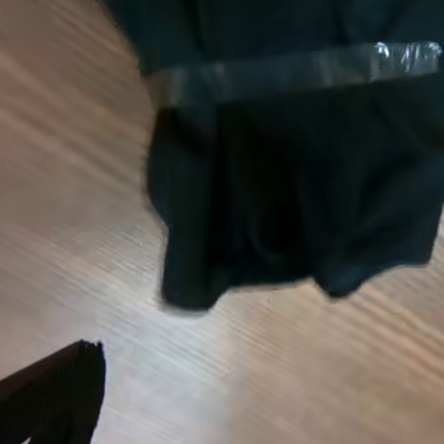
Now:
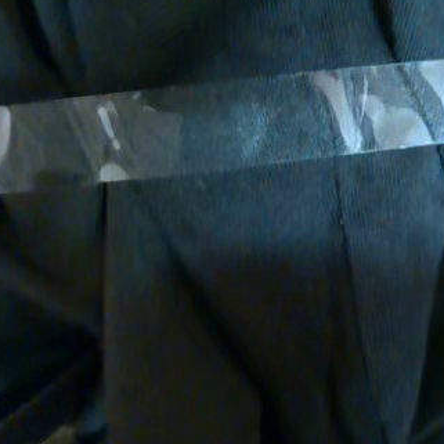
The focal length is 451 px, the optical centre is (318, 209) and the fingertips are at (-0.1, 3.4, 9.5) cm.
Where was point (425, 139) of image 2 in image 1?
[361, 81]
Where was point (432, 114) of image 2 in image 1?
[364, 69]
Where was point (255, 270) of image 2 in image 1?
[289, 140]
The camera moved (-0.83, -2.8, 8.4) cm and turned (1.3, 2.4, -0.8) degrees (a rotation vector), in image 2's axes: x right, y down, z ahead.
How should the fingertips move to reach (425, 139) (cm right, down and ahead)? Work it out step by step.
In image 1: (361, 81)
Lens distortion: small
With the camera's turn undone = (361, 81) rotated by (-1.3, -2.4, 0.8) degrees = (343, 93)
Disparity in x = 343 − 425 = -82 px
Pixels from centre = 343 − 318 = 25 px
Depth = (focal length × move right − pixels from centre × move ahead) / disparity = (451 × (-0.83) − 25 × 8.4) / (-82) = (-374.33 − 210) / (-82) = -584.33 / (-82) = 7.1 cm
Right of the camera = (x − centre x) × depth / focal length = (425 − 318) × 7.1 / 451 = 1.7 cm
Down from the camera = (y − centre y) × depth / focal length = (139 − 209) × 7.1 / 451 = -1.1 cm
Offset = (right, down, depth) − fingertips = (1.7, -1.1, 7.1) − (-0.1, 3.4, 9.5) = (1.8, -4.5, -2.4) cm
Is that point where the fingertips would close? no
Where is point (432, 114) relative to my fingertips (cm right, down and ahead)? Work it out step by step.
In image 1: (364, 69)
Lens distortion: small
With the camera's turn undone = (364, 69) rotated by (-1.3, -2.4, 0.8) degrees = (347, 81)
Disparity in x = 347 − 432 = -85 px
Pixels from centre = 347 − 318 = 29 px
Depth = (focal length × move right − pixels from centre × move ahead) / disparity = (451 × (-0.83) − 29 × 8.4) / (-85) = (-374.33 − 243.6) / (-85) = -617.93 / (-85) = 7.3 cm
Right of the camera = (x − centre x) × depth / focal length = (432 − 318) × 7.3 / 451 = 1.8 cm
Down from the camera = (y − centre y) × depth / focal length = (114 − 209) × 7.3 / 451 = -1.5 cm
Offset = (right, down, depth) − fingertips = (1.8, -1.5, 7.3) − (-0.1, 3.4, 9.5) = (1.9, -4.9, -2.2) cm
Is that point where the fingertips would close? no
